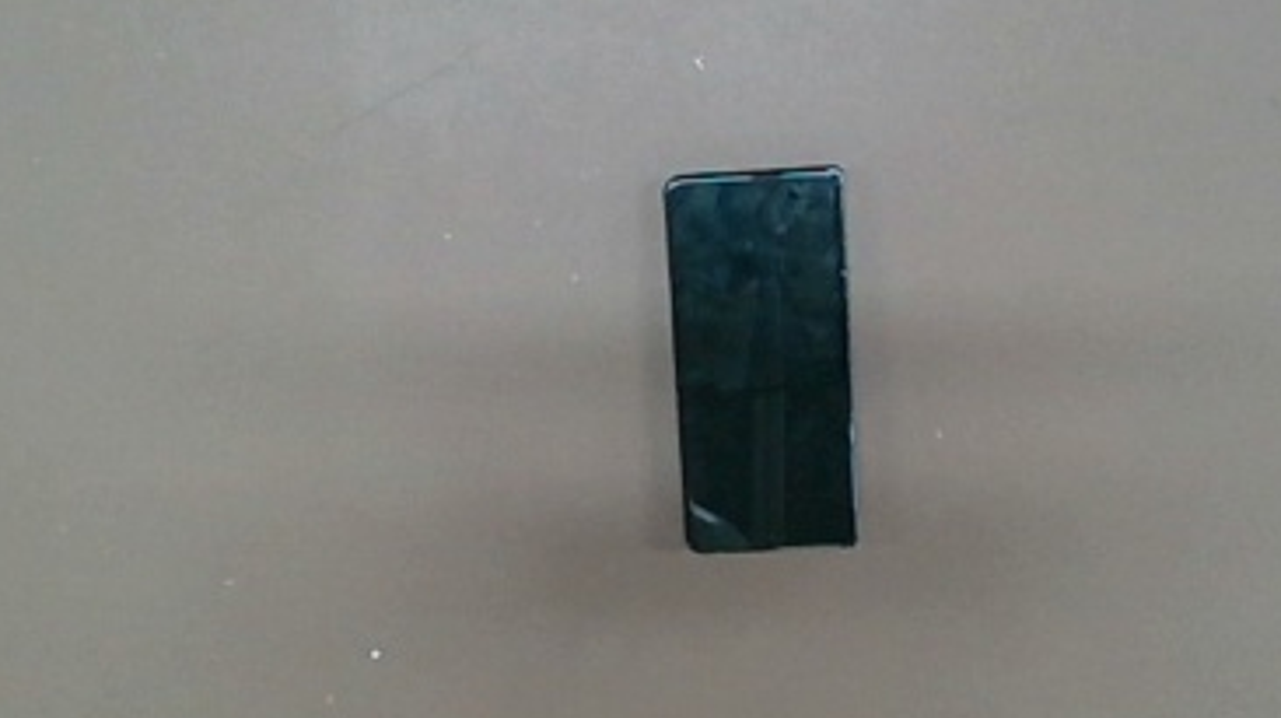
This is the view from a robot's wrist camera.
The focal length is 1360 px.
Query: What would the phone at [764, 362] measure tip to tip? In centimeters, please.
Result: 15.6cm.
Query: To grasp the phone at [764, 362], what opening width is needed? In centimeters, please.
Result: 7.1cm.
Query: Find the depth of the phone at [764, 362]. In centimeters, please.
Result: 55.5cm.
